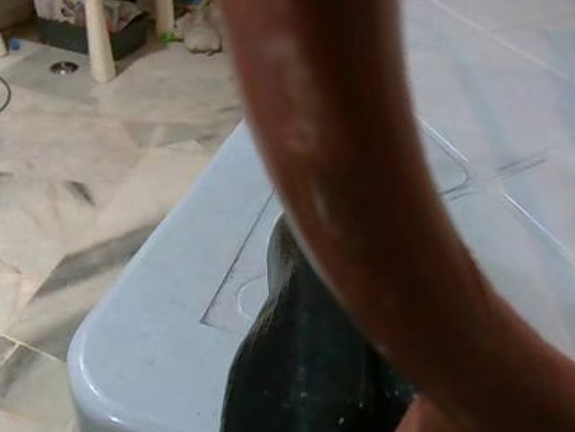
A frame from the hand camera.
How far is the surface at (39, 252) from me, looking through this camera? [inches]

From the viewpoint of this photo, the surface at (39, 252) is 44.9 inches away.

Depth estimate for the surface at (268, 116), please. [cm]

Along the camera's viewing axis, the surface at (268, 116) is 5.2 centimetres out.

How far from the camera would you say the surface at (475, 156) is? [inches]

In this image, the depth of the surface at (475, 156) is roughly 8.6 inches.

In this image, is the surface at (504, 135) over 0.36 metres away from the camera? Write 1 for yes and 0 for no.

0

